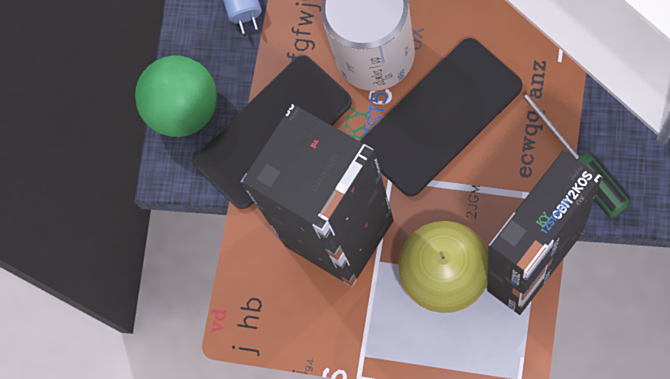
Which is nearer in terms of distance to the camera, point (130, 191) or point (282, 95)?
point (282, 95)

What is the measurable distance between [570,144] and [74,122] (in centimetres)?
79.9

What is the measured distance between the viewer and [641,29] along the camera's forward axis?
1102mm

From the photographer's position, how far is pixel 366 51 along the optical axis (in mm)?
1026

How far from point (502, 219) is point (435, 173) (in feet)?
0.24

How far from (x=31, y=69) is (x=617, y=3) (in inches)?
28.92

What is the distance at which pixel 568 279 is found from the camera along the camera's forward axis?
1.93 metres

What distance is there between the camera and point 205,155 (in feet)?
3.66

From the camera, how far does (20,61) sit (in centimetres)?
145.8

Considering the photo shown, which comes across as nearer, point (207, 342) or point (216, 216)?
point (207, 342)

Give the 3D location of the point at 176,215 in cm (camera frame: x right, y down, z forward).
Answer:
(-26.4, 4.4, 203.3)

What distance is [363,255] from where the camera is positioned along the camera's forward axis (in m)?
1.05

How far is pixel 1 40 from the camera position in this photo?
4.586 ft

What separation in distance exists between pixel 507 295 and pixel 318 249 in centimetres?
16.4

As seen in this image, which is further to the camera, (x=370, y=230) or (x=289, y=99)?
(x=289, y=99)

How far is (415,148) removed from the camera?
1095 millimetres

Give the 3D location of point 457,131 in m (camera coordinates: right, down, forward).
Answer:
(0.109, -0.052, 1.094)
